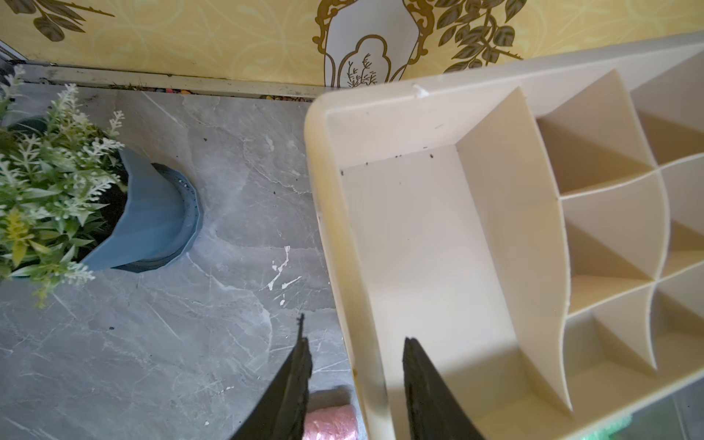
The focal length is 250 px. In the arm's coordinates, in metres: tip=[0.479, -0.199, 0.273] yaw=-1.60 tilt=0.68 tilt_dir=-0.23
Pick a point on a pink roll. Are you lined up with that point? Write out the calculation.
Pink roll: pixel (331, 421)
Spot straight below the gripper: (325, 290)
Gap right in the picture ≈ 0.007 m
Gap up in the picture ≈ -0.142 m
Picture right, in the arm's axes = (cos(yaw), sin(yaw)) = (cos(-1.60), sin(-1.60)) = (-0.029, -1.000)
Picture up, in the arm's axes = (-sin(yaw), cos(yaw)) = (1.000, -0.029)
Move = gap right * picture right + gap up * picture up = 0.007 * (-0.029, -1.000) + (-0.142) * (1.000, -0.029) = (-0.142, -0.003) m
Goal = tip + move = (0.479, -0.199) + (-0.142, -0.003) = (0.337, -0.202) m
Distance to move = sqrt((-0.142)^2 + (-0.003)^2) = 0.142 m
Lined up (within 0.02 m)? 0.142 >= 0.02, so no
